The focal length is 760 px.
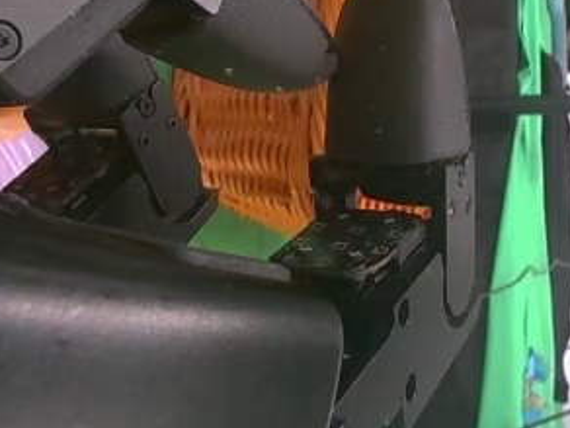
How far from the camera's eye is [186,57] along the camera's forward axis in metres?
0.137

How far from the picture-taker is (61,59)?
103 mm

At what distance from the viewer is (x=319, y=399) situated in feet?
0.342

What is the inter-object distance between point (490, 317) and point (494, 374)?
0.197 ft

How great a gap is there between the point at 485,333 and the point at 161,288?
2.596 ft

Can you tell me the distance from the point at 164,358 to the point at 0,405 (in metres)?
0.018

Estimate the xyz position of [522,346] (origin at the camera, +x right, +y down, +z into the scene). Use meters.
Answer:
(0.272, 0.152, 0.869)

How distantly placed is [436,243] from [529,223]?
836mm

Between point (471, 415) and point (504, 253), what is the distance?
0.595 feet

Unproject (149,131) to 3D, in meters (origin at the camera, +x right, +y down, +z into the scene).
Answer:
(-0.030, -0.018, 0.169)

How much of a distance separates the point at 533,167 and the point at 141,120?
88.4 cm

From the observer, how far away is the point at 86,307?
7.8 cm

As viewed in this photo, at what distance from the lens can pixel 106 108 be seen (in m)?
0.163

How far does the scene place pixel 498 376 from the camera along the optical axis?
82.8cm

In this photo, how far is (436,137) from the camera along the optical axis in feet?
0.504

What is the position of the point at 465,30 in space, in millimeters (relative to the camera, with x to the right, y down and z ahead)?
(238, -242, 966)

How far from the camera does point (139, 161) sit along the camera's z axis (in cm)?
16.7

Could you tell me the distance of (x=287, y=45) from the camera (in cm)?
14.0
